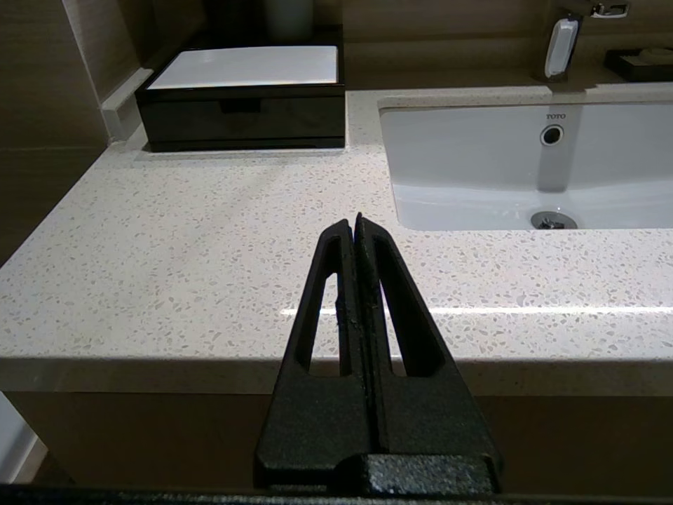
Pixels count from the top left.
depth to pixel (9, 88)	47.0 cm
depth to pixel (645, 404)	31.0 cm
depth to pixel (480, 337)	28.6 cm
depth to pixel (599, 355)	27.6 cm
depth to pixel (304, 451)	7.1 cm
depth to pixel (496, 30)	66.3 cm
